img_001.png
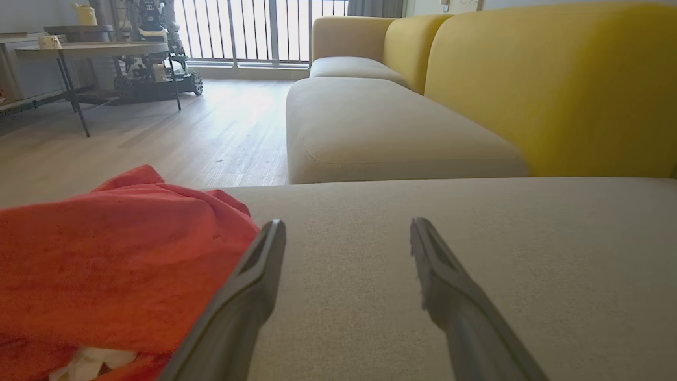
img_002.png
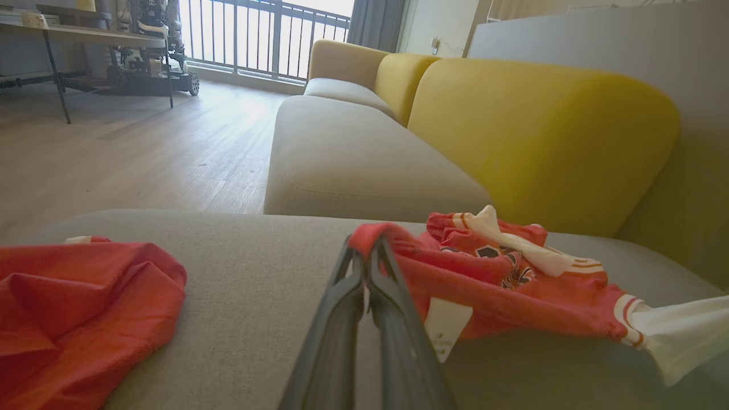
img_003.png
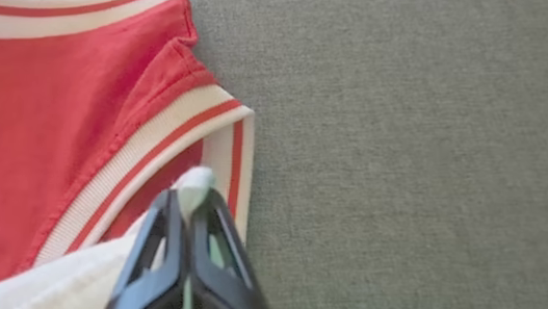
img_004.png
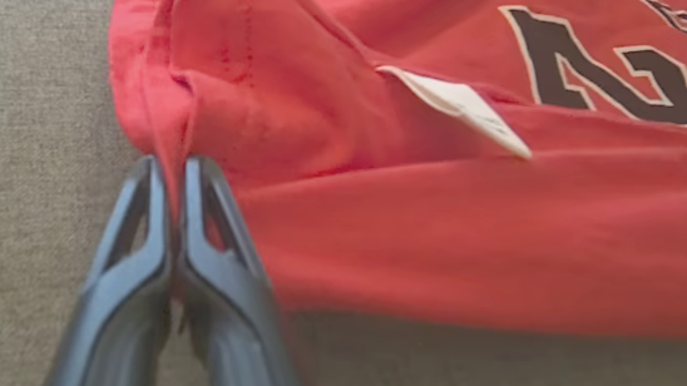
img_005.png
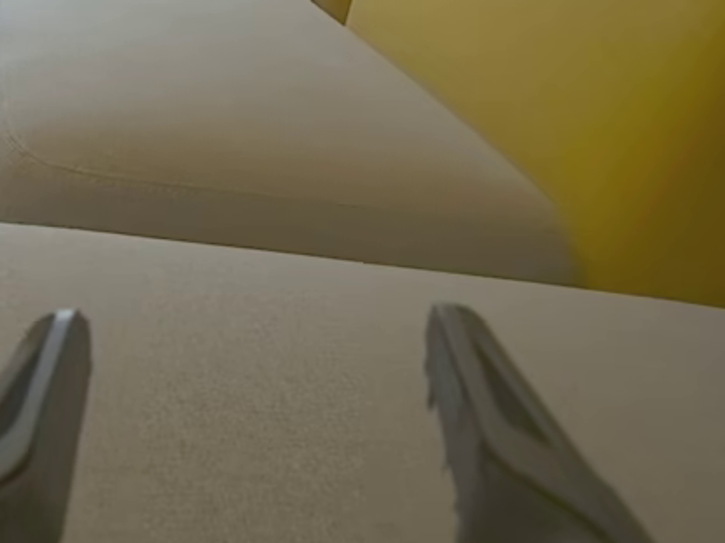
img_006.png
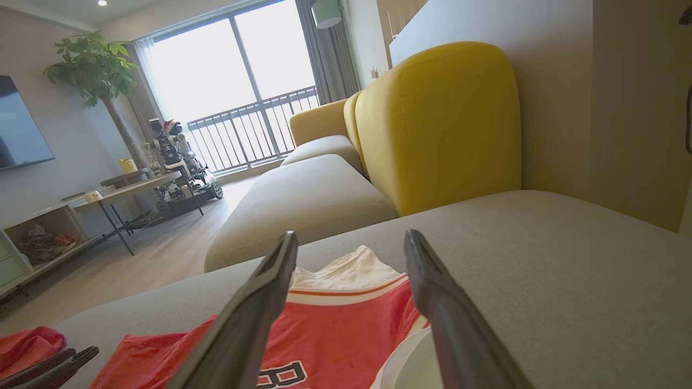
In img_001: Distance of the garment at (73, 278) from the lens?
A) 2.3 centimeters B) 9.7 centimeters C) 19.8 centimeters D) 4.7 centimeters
C)
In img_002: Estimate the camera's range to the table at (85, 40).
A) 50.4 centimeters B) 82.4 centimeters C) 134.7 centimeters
C)
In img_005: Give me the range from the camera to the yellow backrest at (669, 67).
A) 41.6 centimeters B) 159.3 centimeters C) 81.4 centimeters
C)
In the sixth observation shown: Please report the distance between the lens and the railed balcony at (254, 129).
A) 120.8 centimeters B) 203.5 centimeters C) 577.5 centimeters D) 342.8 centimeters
D)
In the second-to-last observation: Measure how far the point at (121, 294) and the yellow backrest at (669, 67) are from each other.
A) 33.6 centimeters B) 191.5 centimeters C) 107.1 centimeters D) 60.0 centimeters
D)
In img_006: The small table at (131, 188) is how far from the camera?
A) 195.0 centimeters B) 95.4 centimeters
A)
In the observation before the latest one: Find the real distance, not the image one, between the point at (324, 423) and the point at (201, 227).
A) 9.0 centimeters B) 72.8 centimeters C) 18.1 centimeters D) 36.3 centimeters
D)
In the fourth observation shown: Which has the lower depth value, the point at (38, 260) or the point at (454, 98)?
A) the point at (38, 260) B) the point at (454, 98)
A)
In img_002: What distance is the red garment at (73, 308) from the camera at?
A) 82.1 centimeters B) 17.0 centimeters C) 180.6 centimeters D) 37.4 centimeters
B)
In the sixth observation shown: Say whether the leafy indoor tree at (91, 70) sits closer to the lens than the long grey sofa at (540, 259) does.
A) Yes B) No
B)
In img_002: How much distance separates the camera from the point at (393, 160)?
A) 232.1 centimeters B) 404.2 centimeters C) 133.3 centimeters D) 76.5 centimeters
D)
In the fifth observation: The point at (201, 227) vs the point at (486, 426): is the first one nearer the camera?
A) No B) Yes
A)
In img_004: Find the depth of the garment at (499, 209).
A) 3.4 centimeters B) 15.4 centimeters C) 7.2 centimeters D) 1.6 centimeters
B)
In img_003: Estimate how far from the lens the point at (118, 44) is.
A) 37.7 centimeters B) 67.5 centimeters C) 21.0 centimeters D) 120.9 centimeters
C)
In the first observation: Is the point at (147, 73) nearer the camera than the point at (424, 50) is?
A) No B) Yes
A)
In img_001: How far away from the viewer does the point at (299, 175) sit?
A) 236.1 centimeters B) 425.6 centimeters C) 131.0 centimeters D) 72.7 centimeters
D)
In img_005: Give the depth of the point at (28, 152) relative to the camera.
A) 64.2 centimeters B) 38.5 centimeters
A)
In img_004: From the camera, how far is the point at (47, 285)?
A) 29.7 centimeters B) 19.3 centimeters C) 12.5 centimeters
C)
